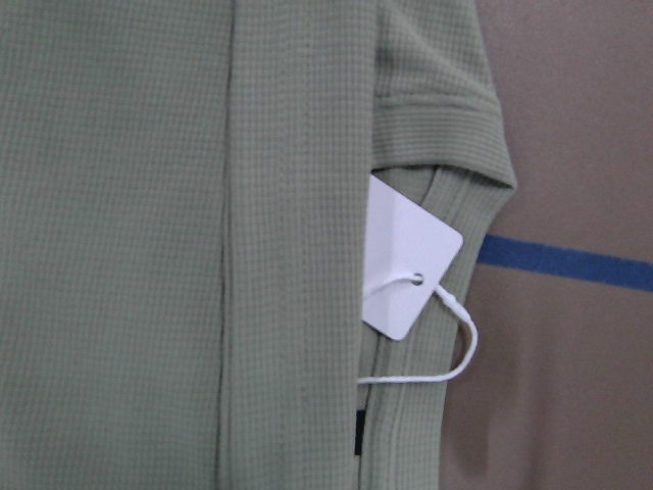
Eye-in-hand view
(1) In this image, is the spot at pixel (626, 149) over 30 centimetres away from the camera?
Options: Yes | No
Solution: No
